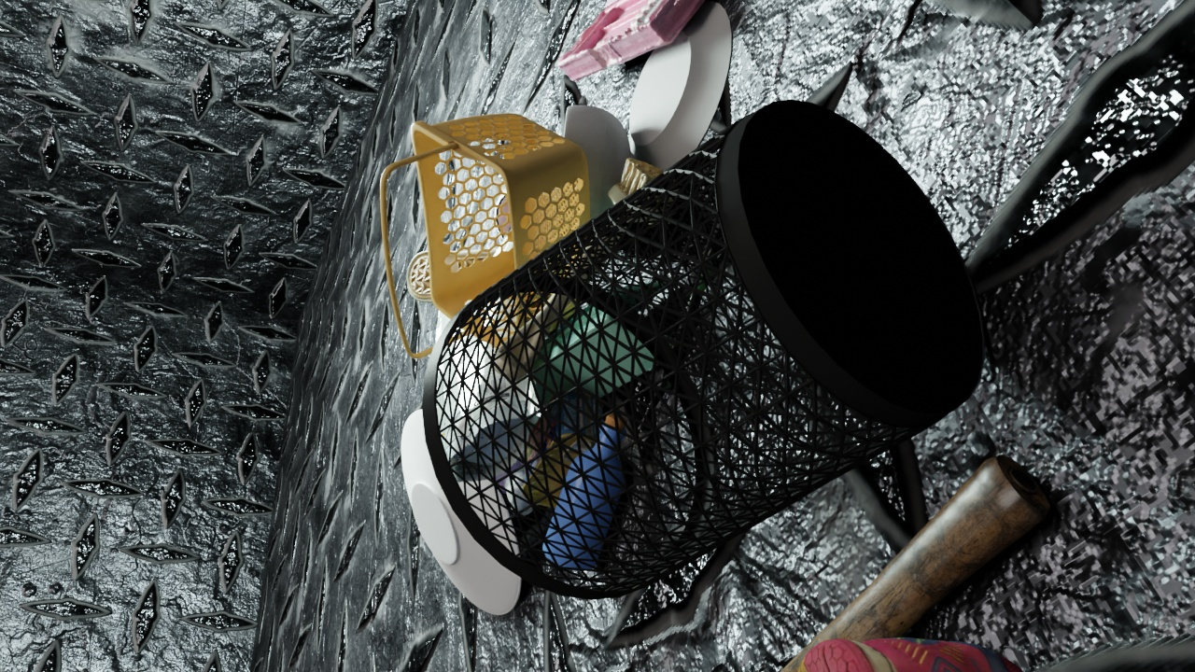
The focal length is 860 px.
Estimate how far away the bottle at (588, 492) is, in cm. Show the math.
Opposite edges: (615, 416), (561, 568)
Real size ~ 13.4 cm
Apparent size = sqrt((615 - 561)**2 + (568 - 416)**2) = 161 px
Depth = focal length * real size / apparent size = 860 * 13.4 / 161 = 71.6 cm
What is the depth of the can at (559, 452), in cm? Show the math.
Opposite edges: (581, 390), (542, 506)
Real size ~ 11.0 cm
Apparent size = sqrt((581 - 542)**2 + (506 - 390)**2) = 122 px
Depth = focal length * real size / apparent size = 860 * 11.0 / 122 = 77.5 cm
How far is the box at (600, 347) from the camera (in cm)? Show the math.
Opposite edges: (542, 403), (625, 325)
Real size ~ 10.1 cm
Apparent size = sqrt((625 - 542)**2 + (403 - 325)**2) = 114 px
Depth = focal length * real size / apparent size = 860 * 10.1 / 114 = 76.2 cm
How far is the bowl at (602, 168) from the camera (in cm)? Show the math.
Opposite edges: (572, 105), (607, 209)
Real size ~ 10.4 cm
Apparent size = sqrt((607 - 572)**2 + (209 - 105)**2) = 110 px
Depth = focal length * real size / apparent size = 860 * 10.4 / 110 = 81.3 cm
